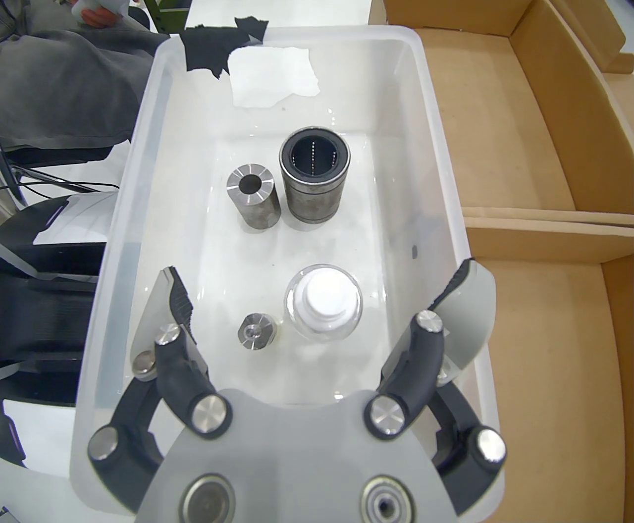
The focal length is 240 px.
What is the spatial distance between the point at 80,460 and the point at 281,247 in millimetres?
179

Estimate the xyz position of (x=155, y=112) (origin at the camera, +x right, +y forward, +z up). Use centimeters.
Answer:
(-10.4, 15.6, 9.5)

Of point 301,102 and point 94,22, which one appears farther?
point 94,22

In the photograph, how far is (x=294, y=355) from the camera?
199 millimetres

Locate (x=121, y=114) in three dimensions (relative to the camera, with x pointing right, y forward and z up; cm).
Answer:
(-31.4, 37.9, 23.1)

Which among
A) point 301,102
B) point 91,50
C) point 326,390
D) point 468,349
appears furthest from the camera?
point 91,50

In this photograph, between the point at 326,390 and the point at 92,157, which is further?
the point at 92,157

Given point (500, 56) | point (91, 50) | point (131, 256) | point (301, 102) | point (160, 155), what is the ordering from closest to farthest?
point (131, 256) → point (160, 155) → point (301, 102) → point (500, 56) → point (91, 50)

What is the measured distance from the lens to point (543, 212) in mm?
156

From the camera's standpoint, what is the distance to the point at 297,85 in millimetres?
203

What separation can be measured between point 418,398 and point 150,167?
187 mm

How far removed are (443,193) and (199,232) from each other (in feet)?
0.672

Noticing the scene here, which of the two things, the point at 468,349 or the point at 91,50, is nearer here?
the point at 468,349

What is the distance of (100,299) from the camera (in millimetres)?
117

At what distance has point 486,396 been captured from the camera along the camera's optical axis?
102 millimetres

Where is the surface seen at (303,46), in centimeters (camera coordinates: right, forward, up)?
(-0.4, 17.3, 15.6)

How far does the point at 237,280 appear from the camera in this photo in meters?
0.216

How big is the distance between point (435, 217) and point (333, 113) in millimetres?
157

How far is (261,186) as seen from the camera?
185 millimetres

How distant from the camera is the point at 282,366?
19.7cm

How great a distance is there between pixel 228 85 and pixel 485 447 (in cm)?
27.3

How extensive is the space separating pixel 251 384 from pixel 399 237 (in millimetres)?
172

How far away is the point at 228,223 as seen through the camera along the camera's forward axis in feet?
0.760
